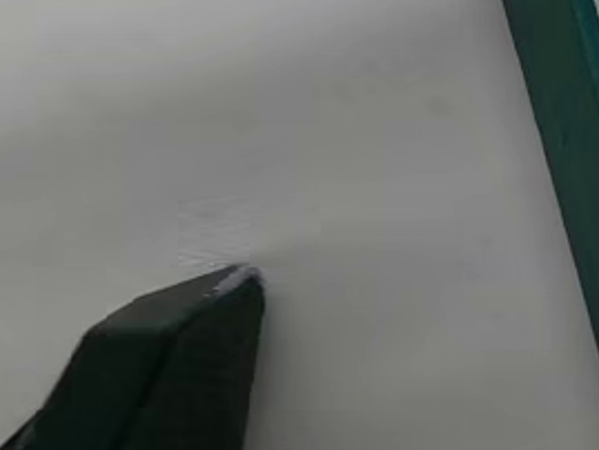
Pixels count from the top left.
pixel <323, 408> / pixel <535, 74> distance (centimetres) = 5
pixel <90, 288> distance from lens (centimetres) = 11
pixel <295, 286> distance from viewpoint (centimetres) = 11
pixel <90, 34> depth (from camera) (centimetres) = 11
